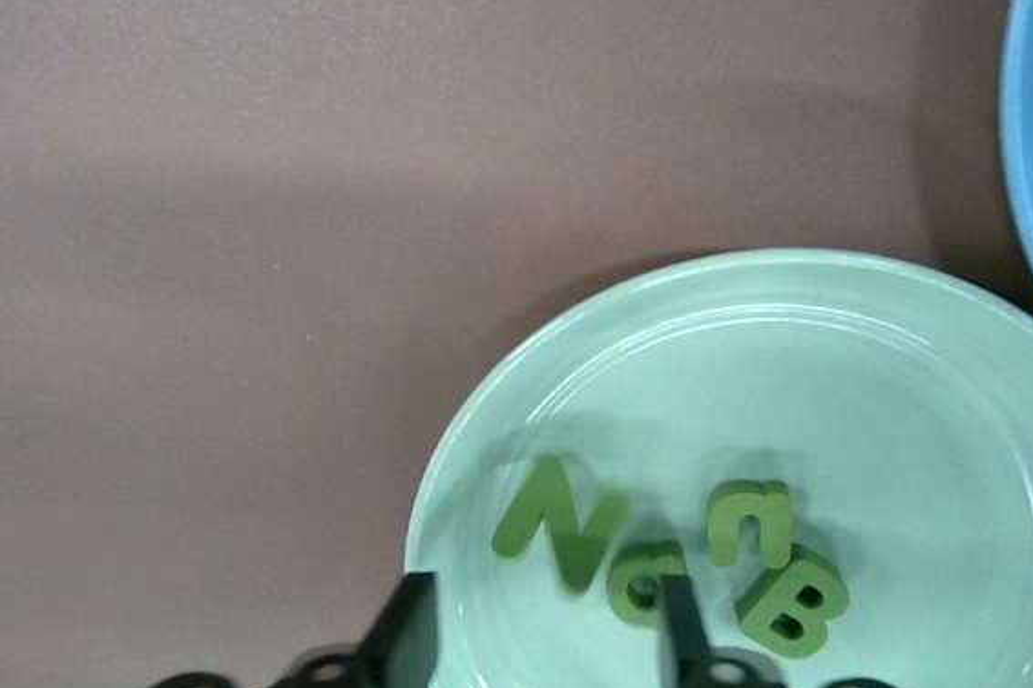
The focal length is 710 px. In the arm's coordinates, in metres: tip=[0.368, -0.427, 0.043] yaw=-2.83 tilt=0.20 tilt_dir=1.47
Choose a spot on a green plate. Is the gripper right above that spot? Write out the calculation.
Green plate: pixel (962, 466)
Where the gripper would land: (565, 544)
Error right in the picture ≈ 0.109 m
Error up in the picture ≈ 0.026 m
Picture right, in the arm's axes = (cos(yaw), sin(yaw)) = (cos(-2.83), sin(-2.83)) = (-0.952, -0.307)
Picture up, in the arm's axes = (-sin(yaw), cos(yaw)) = (0.307, -0.952)
Move = error right * picture right + error up * picture up = 0.109 * (-0.952, -0.307) + 0.026 * (0.307, -0.952) = (-0.096, -0.058) m
Goal = tip + move = (0.368, -0.427) + (-0.096, -0.058) = (0.272, -0.485) m
Distance to move = sqrt((-0.096)^2 + (-0.058)^2) = 0.112 m
Lined up (within 0.02 m)? 0.112 >= 0.02, so no
